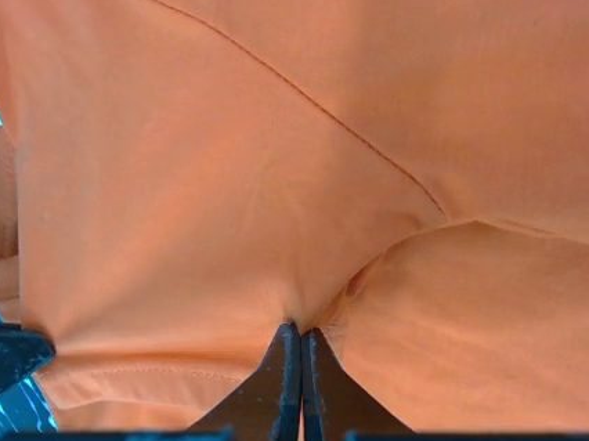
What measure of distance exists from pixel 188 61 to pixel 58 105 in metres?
0.062

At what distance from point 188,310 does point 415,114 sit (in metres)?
0.101

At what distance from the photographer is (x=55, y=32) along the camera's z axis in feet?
0.647

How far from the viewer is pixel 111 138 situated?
19.6 centimetres

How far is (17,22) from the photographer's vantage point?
20.5 cm

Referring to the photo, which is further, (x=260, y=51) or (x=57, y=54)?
(x=57, y=54)

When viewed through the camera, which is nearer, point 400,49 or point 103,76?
point 400,49

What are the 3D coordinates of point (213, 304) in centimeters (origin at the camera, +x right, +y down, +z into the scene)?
(-2.8, 2.9, 18.5)

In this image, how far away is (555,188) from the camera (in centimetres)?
14.1

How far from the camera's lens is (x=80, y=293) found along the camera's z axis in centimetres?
21.2

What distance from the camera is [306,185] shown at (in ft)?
0.540

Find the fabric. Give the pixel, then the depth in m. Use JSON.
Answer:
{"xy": [385, 96], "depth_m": 0.151}

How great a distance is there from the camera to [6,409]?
33.0 centimetres

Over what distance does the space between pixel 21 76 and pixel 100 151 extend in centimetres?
4.7

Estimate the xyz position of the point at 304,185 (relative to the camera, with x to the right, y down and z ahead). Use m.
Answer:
(0.003, -0.010, 0.165)

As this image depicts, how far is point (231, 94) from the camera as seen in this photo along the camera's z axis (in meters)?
0.171

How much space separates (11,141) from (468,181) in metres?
0.180

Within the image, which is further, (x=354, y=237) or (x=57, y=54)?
(x=57, y=54)
